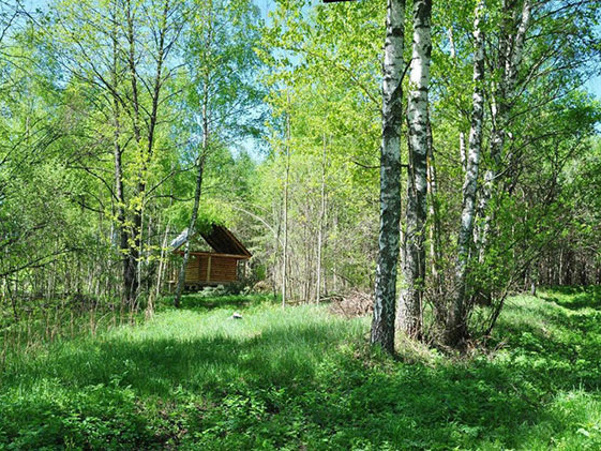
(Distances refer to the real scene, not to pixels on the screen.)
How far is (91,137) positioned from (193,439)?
11220mm

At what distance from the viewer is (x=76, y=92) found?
42.8ft

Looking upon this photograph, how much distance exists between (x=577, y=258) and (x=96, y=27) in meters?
34.3

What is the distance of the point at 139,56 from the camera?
12.8m

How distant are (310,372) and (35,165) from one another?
23.8 feet

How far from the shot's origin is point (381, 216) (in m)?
6.39

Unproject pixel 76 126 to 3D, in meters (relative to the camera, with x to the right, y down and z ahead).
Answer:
(-6.49, -2.86, 12.55)

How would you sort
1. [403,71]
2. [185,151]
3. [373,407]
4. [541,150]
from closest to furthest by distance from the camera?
[373,407] → [403,71] → [541,150] → [185,151]

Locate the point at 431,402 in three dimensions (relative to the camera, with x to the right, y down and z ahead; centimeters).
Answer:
(138, 187, 473)

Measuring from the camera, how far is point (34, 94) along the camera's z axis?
15867 millimetres

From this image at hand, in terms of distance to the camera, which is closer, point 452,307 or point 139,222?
point 452,307

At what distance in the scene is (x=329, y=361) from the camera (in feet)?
19.8

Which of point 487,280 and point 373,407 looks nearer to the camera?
point 373,407

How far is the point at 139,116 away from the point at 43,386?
9628 millimetres

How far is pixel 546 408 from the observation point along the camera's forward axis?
4749 millimetres

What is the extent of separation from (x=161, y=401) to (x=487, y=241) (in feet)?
18.9

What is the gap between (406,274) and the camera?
7.03 metres

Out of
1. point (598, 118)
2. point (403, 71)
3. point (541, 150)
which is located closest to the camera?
point (403, 71)

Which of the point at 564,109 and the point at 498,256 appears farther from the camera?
the point at 564,109

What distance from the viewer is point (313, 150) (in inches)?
474

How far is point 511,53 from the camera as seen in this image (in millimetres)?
10098

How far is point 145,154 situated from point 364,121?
5.52 meters

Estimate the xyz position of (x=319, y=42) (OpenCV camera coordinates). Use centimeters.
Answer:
(40, -389, 941)
